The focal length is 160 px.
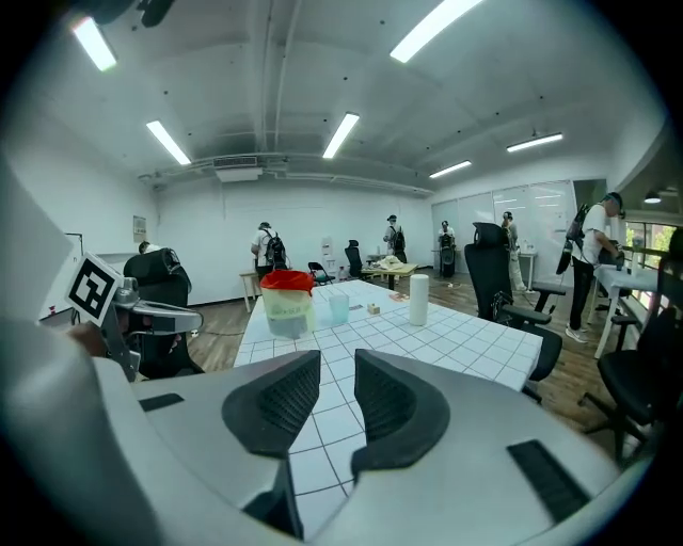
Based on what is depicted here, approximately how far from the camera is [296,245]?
390.1 cm

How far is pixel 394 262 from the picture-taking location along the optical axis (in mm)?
1947

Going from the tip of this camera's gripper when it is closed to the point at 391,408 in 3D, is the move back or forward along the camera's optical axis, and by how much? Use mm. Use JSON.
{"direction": "back", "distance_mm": 37}

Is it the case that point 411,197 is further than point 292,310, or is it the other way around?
point 411,197

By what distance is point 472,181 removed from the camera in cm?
368.0

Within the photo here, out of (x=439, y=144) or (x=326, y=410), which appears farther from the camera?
(x=439, y=144)

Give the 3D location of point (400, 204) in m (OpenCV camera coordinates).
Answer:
(2.056, -2.204, 4.975)

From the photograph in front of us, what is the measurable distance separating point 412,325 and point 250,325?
0.651 meters

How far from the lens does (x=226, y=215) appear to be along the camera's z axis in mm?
3270

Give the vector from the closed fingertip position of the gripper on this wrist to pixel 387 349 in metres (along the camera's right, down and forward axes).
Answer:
(0.144, 0.169, 0.310)

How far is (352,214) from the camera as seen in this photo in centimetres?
438.0

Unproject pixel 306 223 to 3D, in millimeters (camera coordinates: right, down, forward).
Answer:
(-816, -1187, 3959)

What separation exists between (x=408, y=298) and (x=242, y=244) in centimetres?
380.2

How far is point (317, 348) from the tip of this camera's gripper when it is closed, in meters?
0.398

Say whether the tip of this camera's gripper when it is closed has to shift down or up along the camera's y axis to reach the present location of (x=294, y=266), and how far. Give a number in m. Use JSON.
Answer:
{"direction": "up", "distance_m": 0.155}

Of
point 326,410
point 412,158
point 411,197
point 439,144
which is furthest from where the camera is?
point 411,197

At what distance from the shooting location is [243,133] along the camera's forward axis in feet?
7.495

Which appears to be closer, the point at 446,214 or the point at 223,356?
the point at 223,356

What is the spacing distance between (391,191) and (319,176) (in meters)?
2.546

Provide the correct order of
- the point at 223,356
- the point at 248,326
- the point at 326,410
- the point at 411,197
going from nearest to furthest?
the point at 326,410 < the point at 248,326 < the point at 223,356 < the point at 411,197

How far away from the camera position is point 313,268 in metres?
3.461

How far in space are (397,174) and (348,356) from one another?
5.560m

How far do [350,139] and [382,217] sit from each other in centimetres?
237.2

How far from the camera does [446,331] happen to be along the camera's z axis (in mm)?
451

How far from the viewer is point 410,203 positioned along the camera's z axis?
511.4 centimetres

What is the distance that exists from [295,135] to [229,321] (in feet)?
13.232

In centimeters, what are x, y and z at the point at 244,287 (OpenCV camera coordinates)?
(-176.2, 32.3, 277.0)
